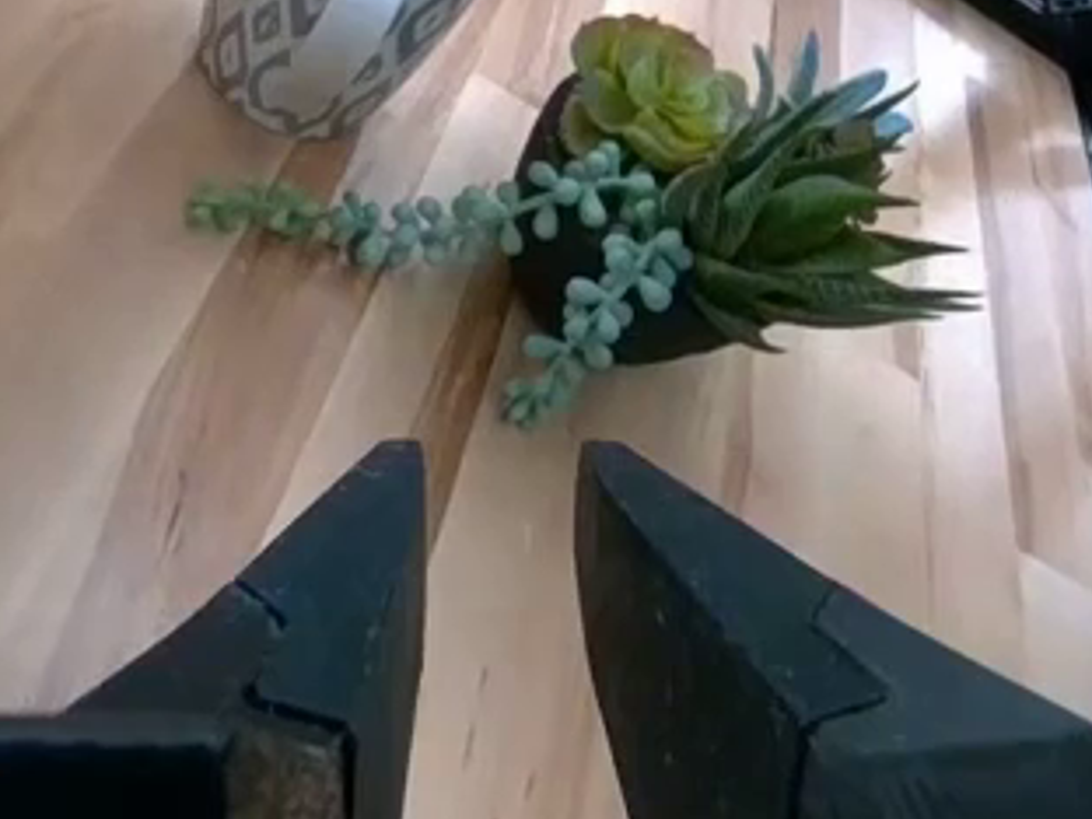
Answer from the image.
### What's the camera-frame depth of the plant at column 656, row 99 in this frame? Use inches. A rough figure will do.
14 inches

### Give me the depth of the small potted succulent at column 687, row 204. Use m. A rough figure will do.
0.32 meters

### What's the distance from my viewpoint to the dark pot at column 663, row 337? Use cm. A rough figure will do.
34 centimeters

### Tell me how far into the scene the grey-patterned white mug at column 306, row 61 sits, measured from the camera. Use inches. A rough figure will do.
13 inches

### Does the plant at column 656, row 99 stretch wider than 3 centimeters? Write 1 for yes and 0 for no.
1

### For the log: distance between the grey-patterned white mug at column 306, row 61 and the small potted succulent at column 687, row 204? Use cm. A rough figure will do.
11 centimeters

